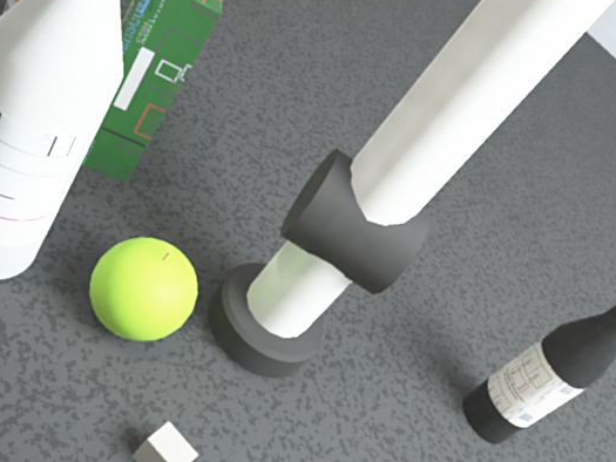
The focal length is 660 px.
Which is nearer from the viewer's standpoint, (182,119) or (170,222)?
(170,222)

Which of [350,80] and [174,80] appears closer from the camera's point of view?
[174,80]

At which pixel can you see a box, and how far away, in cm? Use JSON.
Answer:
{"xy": [157, 49], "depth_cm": 54.2}

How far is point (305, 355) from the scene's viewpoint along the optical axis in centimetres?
57.0

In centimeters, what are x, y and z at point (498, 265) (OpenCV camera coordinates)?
(27.3, 5.0, 94.5)

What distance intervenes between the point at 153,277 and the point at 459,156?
234mm

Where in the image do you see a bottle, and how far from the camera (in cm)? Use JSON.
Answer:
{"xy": [560, 365], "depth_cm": 61.0}

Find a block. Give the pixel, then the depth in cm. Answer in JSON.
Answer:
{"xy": [164, 455], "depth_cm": 44.6}

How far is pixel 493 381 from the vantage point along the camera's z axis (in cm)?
67.0

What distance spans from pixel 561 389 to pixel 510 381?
0.160 ft

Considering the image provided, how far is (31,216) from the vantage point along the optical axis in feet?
1.50

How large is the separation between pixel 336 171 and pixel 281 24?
669mm

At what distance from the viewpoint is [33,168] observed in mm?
422

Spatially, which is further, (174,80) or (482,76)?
(174,80)

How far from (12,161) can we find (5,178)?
0.053ft

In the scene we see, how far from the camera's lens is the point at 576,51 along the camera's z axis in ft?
7.63

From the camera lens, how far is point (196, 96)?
2.631 feet

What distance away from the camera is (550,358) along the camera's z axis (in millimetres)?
617

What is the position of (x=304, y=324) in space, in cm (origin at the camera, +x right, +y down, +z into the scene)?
(-0.3, 7.9, 56.3)

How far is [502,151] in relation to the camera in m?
1.26
